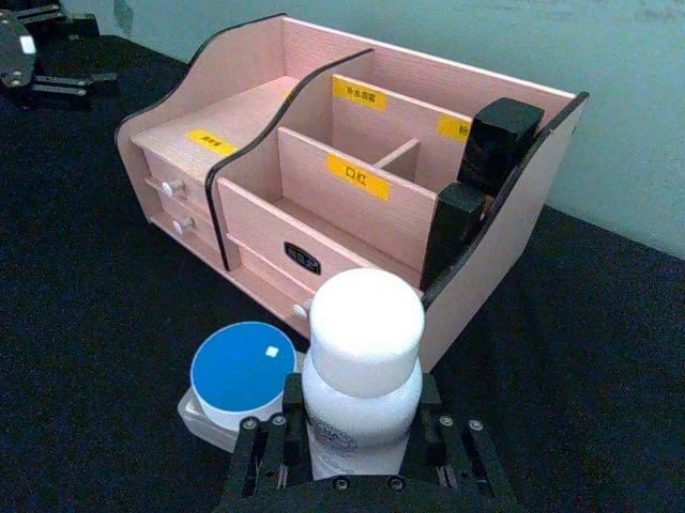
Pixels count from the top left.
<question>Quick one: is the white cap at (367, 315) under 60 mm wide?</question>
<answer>Yes.</answer>
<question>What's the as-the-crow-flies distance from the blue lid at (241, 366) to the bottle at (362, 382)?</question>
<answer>113 mm.</answer>
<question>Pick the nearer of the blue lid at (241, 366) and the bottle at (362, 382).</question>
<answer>The bottle.</answer>
